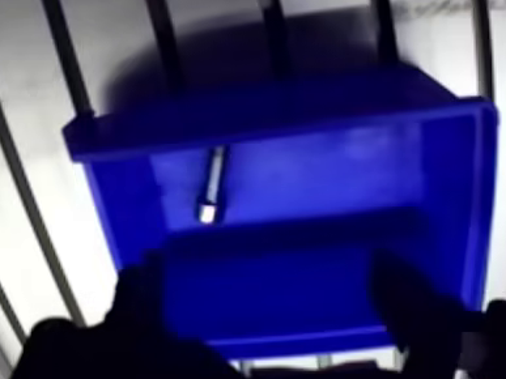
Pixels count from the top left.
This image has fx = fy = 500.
**Question:** Checking: how far is the blue bin from my camera right now?
A) 23.8 cm B) 44.0 cm
**Answer:** A) 23.8 cm

**Question:** open gripper how much for the blue bin?
A) 11.5 cm B) 5.2 cm C) 2.4 cm
**Answer:** A) 11.5 cm

